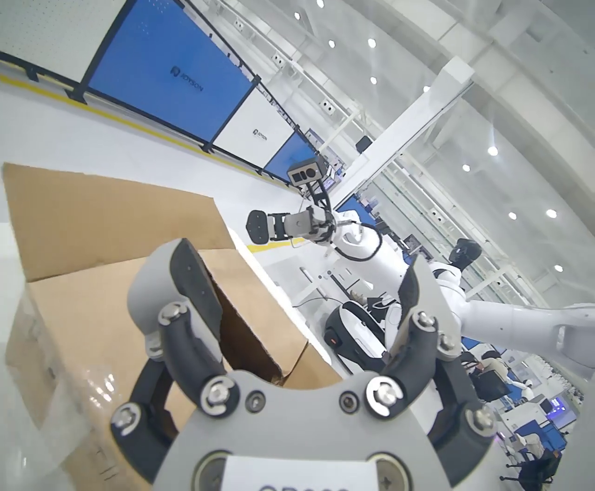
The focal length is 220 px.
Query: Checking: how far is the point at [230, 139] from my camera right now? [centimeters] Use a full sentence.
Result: The point at [230, 139] has a depth from the camera of 308.5cm.
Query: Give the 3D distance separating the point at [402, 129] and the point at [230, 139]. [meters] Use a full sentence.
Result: The distance of the point at [402, 129] from the point at [230, 139] is about 5.526m.
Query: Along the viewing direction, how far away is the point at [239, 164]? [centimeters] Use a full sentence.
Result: The camera is separated from the point at [239, 164] by 369.2cm.
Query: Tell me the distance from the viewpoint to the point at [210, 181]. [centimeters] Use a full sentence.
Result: The point at [210, 181] sits 245.1cm from the camera.
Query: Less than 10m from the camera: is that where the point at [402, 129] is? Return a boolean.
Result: true
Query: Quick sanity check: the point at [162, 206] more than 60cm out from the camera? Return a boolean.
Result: false
